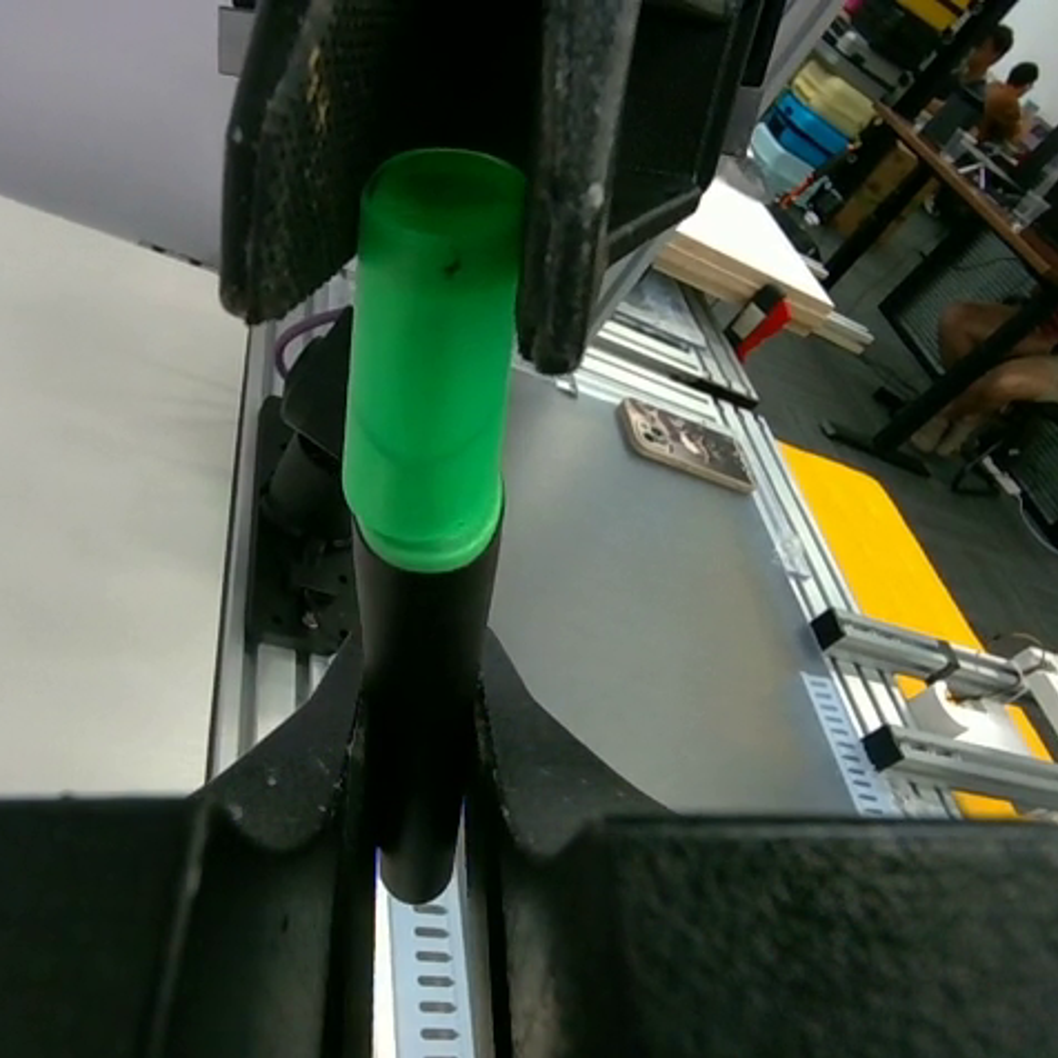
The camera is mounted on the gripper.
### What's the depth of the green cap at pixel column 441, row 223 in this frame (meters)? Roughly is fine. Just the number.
0.07

